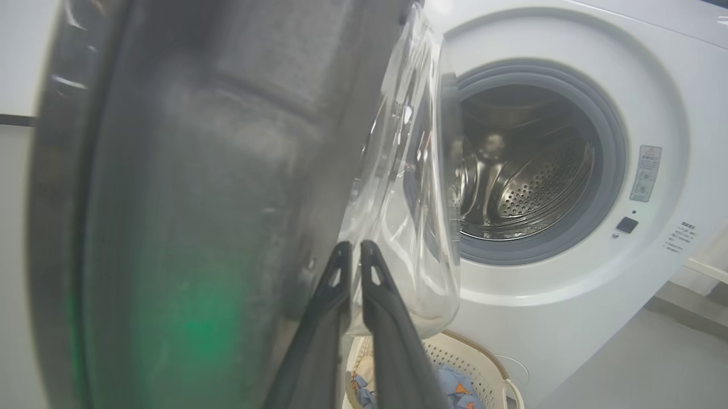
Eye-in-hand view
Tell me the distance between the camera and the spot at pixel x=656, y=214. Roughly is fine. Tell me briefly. Roughly 16in from the viewpoint.
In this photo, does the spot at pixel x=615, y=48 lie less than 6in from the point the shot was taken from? No.
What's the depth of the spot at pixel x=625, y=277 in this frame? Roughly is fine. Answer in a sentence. I'd say 17in.
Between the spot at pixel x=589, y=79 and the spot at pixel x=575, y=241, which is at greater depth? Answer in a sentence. The spot at pixel x=575, y=241 is farther.
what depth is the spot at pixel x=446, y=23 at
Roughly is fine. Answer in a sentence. The camera is 15in from the spot at pixel x=446, y=23.
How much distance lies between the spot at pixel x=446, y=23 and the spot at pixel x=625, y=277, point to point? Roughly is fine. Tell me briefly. Somewhere around 19in.
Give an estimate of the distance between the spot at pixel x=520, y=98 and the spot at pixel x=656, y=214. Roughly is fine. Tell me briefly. Straight line: 11in.
